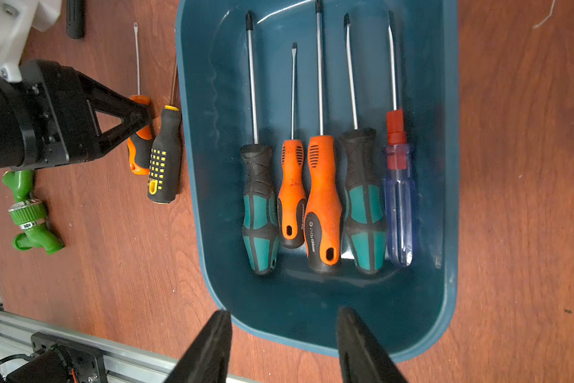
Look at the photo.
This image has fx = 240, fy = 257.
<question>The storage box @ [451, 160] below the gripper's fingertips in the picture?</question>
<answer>no</answer>
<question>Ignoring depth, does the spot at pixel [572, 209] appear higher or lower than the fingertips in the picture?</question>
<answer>higher</answer>
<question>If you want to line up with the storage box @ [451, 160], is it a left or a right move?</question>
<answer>right</answer>
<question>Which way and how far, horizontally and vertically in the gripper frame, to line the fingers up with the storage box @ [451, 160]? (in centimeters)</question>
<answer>right 7.4 / up 4.8</answer>
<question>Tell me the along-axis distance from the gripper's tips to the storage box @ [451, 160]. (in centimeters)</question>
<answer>4.5</answer>
